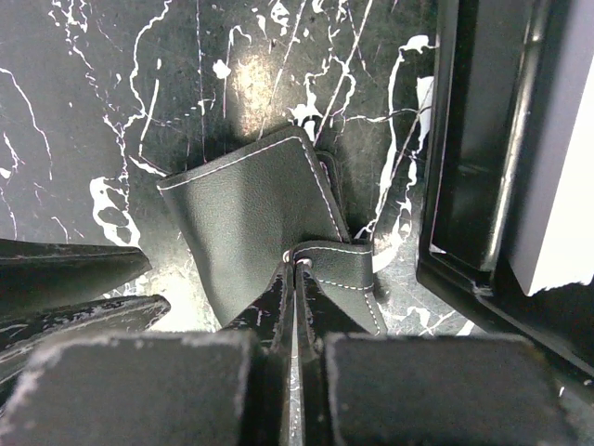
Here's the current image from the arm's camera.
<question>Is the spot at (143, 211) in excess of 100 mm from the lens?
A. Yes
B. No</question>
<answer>A</answer>
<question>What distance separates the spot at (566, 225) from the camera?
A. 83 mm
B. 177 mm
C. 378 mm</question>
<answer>A</answer>
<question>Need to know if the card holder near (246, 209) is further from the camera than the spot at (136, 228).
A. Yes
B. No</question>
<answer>B</answer>
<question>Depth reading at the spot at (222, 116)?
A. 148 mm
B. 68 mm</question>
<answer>A</answer>
